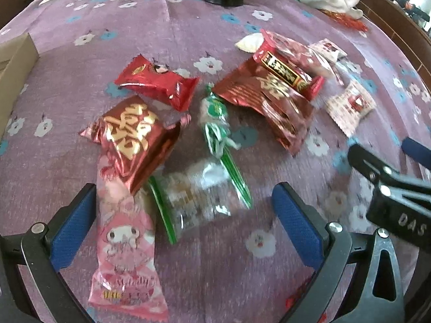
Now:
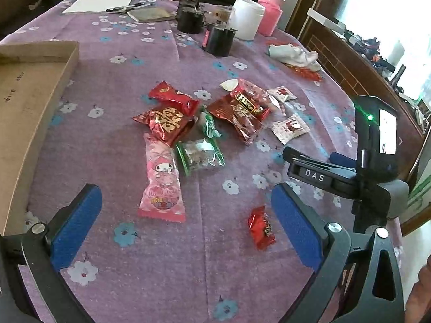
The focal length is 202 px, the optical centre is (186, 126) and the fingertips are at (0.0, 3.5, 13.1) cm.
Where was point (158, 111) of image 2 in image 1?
[112, 117]
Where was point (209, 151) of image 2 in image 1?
[215, 188]
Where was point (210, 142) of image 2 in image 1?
[220, 162]
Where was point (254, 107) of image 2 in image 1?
[298, 75]
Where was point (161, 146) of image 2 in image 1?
[120, 187]
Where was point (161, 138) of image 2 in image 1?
[119, 172]
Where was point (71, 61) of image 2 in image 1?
[16, 60]
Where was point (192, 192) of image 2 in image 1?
[187, 262]
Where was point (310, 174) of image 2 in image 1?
[407, 222]
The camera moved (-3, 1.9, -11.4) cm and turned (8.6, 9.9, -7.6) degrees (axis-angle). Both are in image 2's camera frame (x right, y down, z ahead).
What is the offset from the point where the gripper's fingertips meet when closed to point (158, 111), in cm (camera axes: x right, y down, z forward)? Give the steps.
Same point in image 1: (112, 117)
Lens distortion: small
Without the rotation = (112, 117) rotated by (-8.6, -9.9, 7.6) degrees = (69, 135)
Parallax in x = 69 - 158 = -89 px
Pixels from centre = 69 - 186 = -117 px
Depth = (focal length * move right - pixels from centre * move ahead) / parallax = (202 * (-3) - (-117) * (-11.4)) / (-89) = (-606 - 1333.8) / (-89) = -1939.8 / (-89) = 21.8 cm
Right of the camera = (x - centre x) * depth / focal length = (158 - 186) * 21.8 / 202 = -3.0 cm
Down from the camera = (y - centre y) * depth / focal length = (111 - 126) * 21.8 / 202 = -1.6 cm
Offset = (right, down, depth) - fingertips = (-3.0, -1.6, 21.8) - (0.0, 3.5, 13.1) = (-3.0, -5.1, 8.7) cm
Would the fingertips close on that exact spot? no
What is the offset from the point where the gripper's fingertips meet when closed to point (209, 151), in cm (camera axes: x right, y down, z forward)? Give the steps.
Same point in image 1: (215, 188)
Lens distortion: small
Without the rotation = (215, 188) rotated by (-8.6, -9.9, 7.6) degrees = (170, 224)
Parallax in y = 224 - 151 = 73 px
Pixels from centre = 224 - 126 = 98 px
Depth = (focal length * move down - pixels from centre * move ahead) / parallax = (202 * 1.9 - 98 * (-11.4)) / 73 = (383.8 - (-1117.2)) / 73 = 1501 / 73 = 20.6 cm
Right of the camera = (x - centre x) * depth / focal length = (209 - 186) * 20.6 / 202 = 2.3 cm
Down from the camera = (y - centre y) * depth / focal length = (151 - 126) * 20.6 / 202 = 2.5 cm
Offset = (right, down, depth) - fingertips = (2.3, 2.5, 20.6) - (0.0, 3.5, 13.1) = (2.3, -1.0, 7.5) cm
Would the fingertips close on that exact spot? no
